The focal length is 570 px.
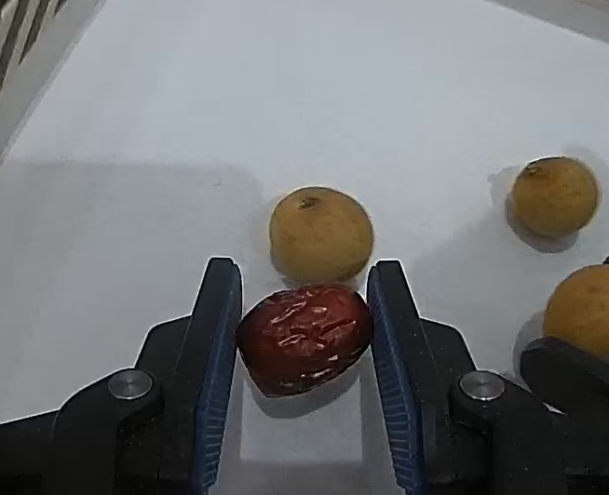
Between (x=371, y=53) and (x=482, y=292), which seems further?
(x=371, y=53)

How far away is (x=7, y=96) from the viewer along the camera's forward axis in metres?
0.14

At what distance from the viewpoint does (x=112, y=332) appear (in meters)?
0.14

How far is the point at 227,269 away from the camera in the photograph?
11.9cm

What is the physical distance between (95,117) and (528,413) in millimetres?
139

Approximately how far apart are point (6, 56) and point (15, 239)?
0.05 m

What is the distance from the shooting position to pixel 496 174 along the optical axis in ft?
0.55

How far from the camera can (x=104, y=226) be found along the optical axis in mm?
147

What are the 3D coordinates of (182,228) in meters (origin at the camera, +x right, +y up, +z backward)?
(-0.032, 0.005, -0.150)

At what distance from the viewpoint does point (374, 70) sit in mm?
178

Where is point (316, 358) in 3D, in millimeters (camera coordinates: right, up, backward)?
(2, -22, -111)

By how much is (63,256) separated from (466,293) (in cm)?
10.8

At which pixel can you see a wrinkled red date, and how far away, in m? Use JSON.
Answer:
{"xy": [304, 343], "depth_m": 0.111}

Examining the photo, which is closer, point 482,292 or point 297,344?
point 297,344

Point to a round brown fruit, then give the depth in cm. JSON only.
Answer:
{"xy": [598, 314], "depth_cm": 11.6}

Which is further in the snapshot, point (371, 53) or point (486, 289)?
point (371, 53)

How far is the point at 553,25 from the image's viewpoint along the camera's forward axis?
0.20 metres

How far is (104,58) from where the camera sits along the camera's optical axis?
0.17m

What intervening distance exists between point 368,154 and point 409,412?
0.322ft
